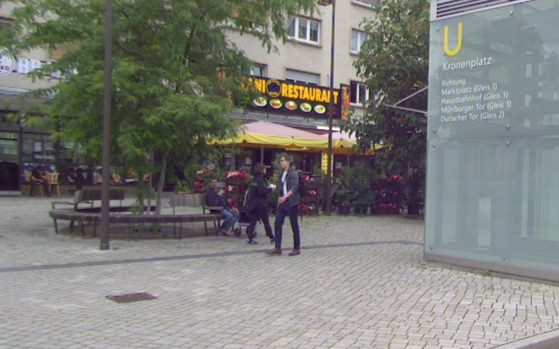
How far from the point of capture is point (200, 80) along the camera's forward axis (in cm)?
1260

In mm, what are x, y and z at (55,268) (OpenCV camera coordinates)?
(-3242, 1349, 9398)

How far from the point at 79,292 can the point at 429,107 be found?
603 cm

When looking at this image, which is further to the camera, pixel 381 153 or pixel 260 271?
pixel 381 153

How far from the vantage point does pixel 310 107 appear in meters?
28.7

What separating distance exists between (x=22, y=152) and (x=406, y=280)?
22.6 meters

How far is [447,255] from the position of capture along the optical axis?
9617 mm

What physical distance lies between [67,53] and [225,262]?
489 cm

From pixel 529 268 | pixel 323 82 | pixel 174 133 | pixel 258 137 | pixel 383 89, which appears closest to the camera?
pixel 529 268

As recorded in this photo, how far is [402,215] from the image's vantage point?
20.2 meters

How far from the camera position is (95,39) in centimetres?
1279

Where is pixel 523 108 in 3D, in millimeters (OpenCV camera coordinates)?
(3655, -955, 8431)

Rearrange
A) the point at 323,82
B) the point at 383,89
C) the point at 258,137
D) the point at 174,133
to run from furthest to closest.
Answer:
the point at 323,82 → the point at 258,137 → the point at 383,89 → the point at 174,133

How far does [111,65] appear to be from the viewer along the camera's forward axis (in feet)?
40.0

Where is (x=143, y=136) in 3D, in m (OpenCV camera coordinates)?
(-2.67, -0.74, 12.58)

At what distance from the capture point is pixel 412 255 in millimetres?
11277

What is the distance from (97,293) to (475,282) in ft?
16.6

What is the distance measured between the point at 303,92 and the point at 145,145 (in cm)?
1622

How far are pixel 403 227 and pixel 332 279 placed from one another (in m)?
8.34

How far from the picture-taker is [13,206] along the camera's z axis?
19.1 meters

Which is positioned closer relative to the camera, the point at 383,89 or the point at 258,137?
the point at 383,89

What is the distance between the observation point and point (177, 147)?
44.2 ft
